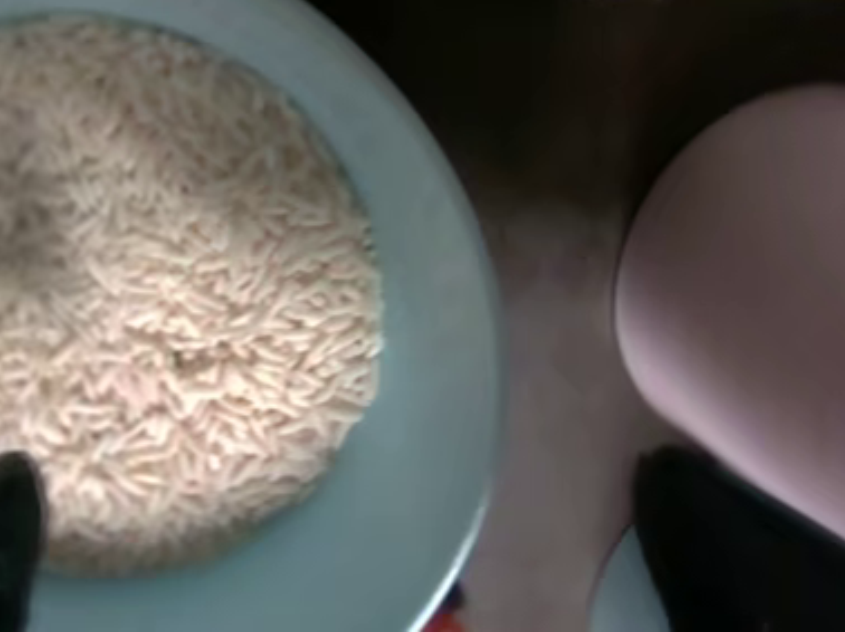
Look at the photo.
1. Gripper should close in on the rice @ x=79, y=273. Down or up in the image?
Up
2. Camera stays still; the rice @ x=79, y=273 moves. Right or left to be horizontally centred?
Right
